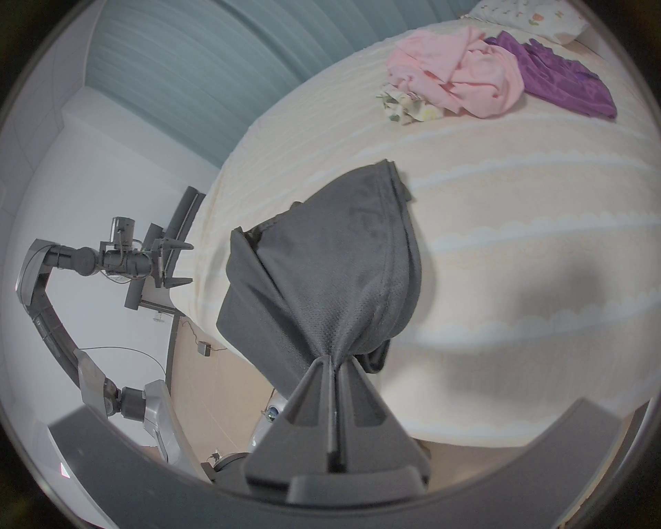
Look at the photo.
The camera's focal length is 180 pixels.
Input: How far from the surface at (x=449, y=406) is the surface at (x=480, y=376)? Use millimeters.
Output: 32mm.
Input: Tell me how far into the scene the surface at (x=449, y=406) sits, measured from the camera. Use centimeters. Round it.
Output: 9cm.
